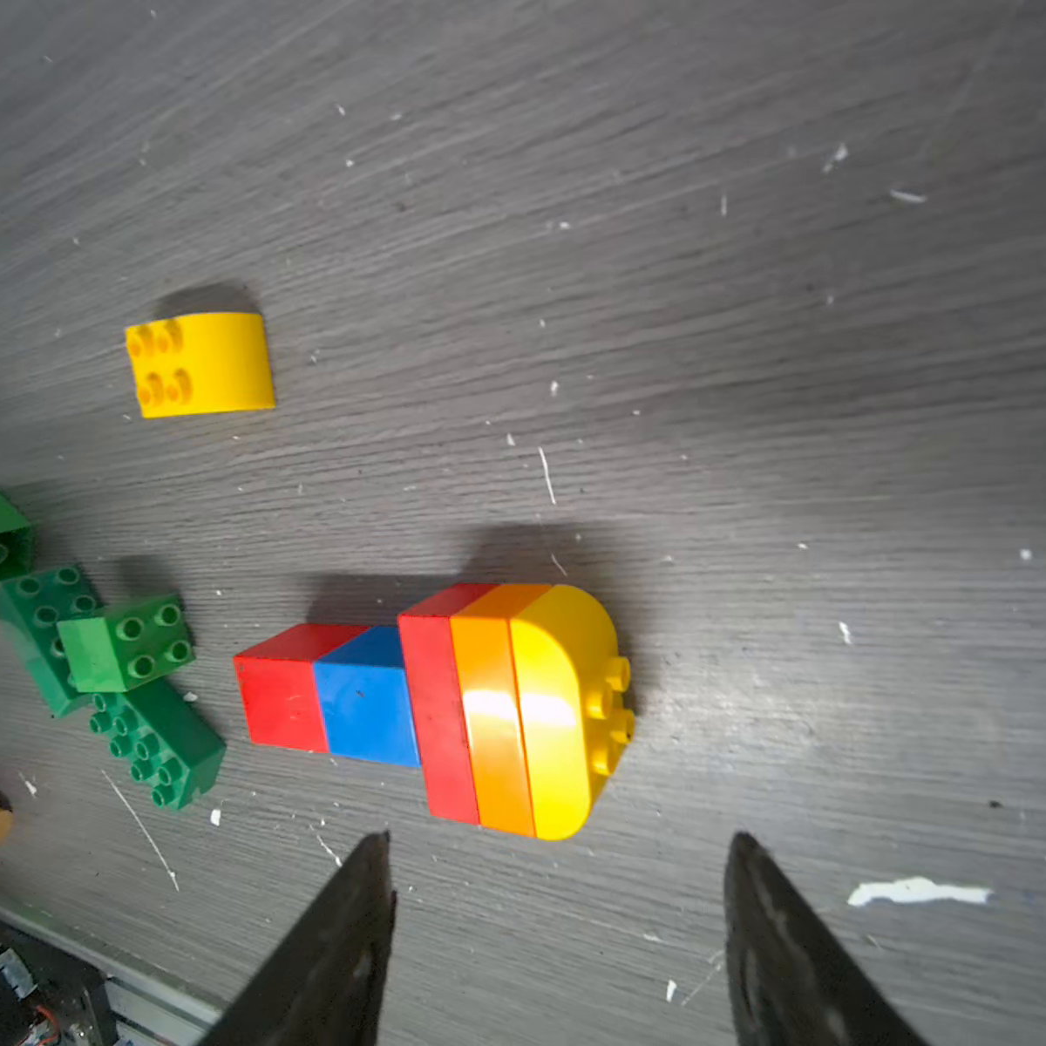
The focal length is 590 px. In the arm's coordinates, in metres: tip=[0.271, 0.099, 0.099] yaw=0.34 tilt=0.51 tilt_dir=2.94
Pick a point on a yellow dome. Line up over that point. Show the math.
Yellow dome: pixel (567, 711)
Where the gripper would land: (702, 655)
Error right in the image ≈ -0.025 m
Error up in the image ≈ -0.005 m
Image right, in the arm's axes = (cos(yaw), sin(yaw)) = (cos(0.34), sin(0.34)) = (0.943, 0.333)
Image up, in the arm's axes = (-sin(yaw), cos(yaw)) = (-0.333, 0.943)
Move = error right × image right + error up × image up = -0.025 × (0.943, 0.333) + (-0.005) × (-0.333, 0.943) = (-0.022, -0.013) m
Goal = tip + move = (0.271, 0.099) + (-0.022, -0.013) = (0.249, 0.086) m
Length of the move = √((-0.022)² + (-0.013)²) = 0.026 m
Lined up to begin with (within 0.02 m)? 0.026 ≥ 0.02, so no
